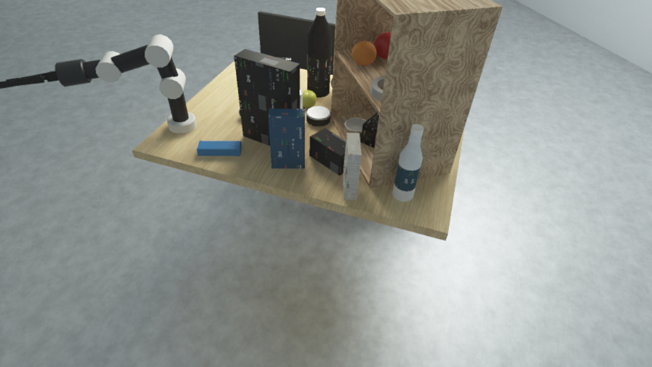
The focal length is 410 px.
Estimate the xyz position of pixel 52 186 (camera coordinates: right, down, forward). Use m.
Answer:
(-1.375, 0.013, 2.081)

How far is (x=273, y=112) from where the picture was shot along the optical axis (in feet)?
3.751

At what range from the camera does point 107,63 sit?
1231 millimetres

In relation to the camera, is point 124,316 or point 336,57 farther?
point 124,316

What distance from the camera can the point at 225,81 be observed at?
163.2 centimetres

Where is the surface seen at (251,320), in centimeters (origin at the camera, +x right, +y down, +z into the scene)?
(-28.5, 52.1, 158.3)

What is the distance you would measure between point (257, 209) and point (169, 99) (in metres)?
0.832

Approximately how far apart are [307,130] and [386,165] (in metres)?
0.360

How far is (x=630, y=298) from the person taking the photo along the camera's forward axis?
1.721 meters

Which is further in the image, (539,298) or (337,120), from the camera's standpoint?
(539,298)

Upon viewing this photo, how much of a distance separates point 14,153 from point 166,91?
5.151 feet

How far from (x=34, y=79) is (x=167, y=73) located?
0.372 meters

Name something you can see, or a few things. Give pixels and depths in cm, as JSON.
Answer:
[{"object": "bowl", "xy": [354, 124], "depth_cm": 142.2}, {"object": "box", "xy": [264, 90], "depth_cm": 120.5}, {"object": "block", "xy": [219, 148], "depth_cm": 127.4}, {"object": "can", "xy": [318, 116], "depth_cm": 141.0}]

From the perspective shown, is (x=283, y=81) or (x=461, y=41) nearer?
(x=461, y=41)

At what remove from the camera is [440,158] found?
121.2 cm

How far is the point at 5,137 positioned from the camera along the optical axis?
7.744ft

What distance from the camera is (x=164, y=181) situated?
2.138 meters

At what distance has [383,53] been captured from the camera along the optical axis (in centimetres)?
123.1
